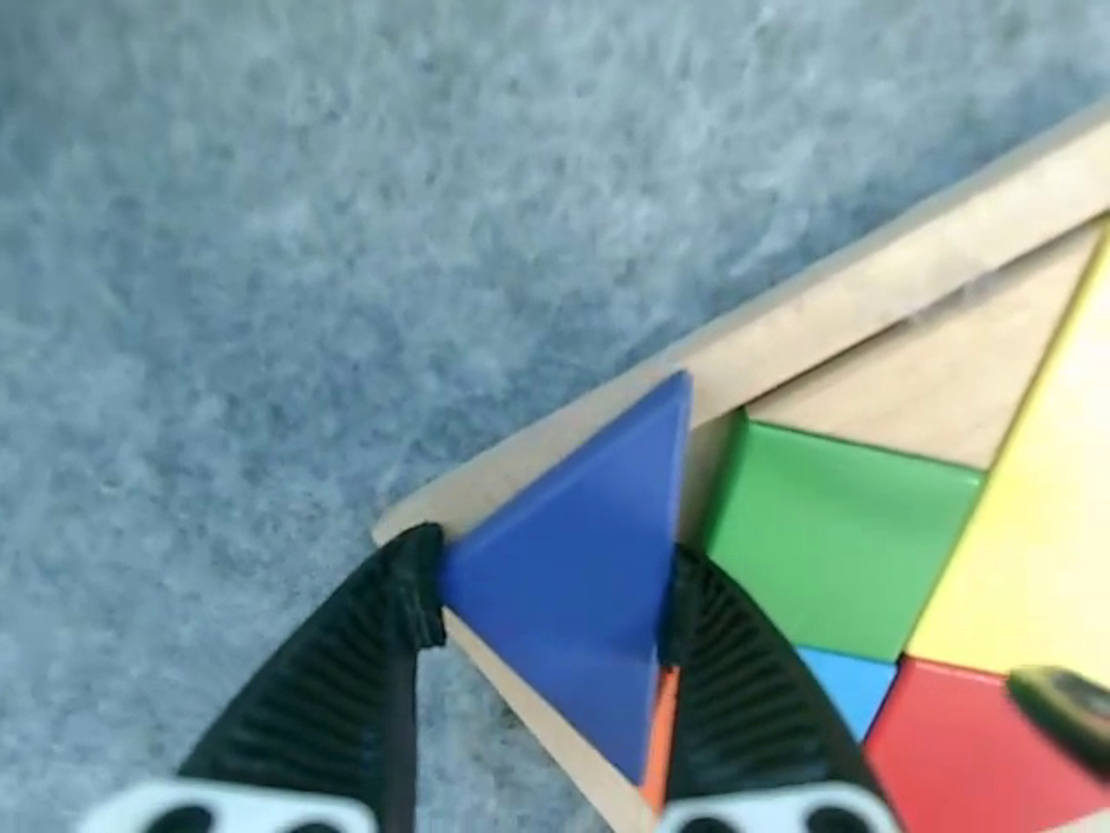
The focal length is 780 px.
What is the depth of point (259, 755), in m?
0.080
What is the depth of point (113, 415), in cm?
12.1
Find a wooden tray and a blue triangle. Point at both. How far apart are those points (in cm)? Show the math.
Wooden tray: at (866, 287), depth ~ 10.3 cm
Blue triangle: at (580, 573), depth ~ 11.0 cm
Gap across the image ~ 5.4 cm
Depth gap = 11.0 - 10.3 = 0.7 cm
Total distance = sqrt(gap across the image**2 + depth gap**2) = sqrt(5.4**2 + 0.7**2) = 5.4 cm
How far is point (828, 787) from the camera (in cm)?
7.7
